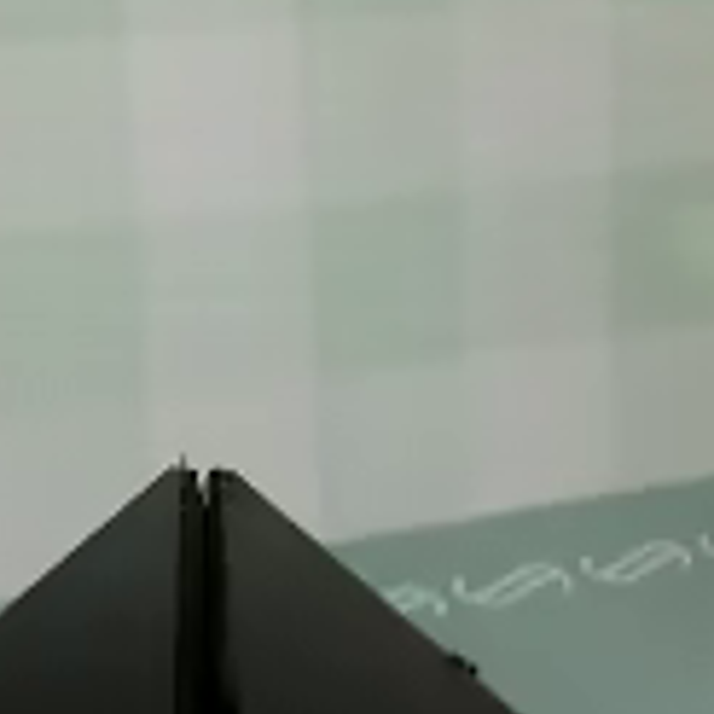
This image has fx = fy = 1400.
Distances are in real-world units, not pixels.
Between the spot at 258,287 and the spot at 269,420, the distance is 3.2 cm.
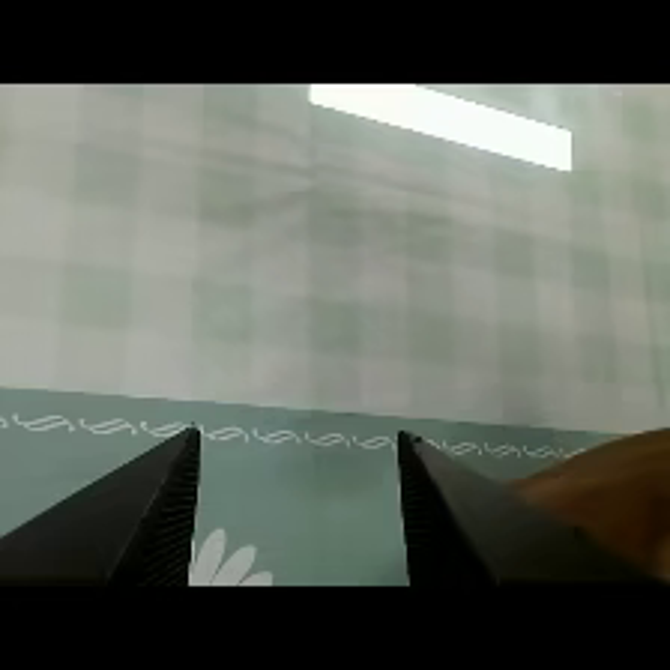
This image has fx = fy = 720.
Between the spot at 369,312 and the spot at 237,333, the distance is 9.7 cm.
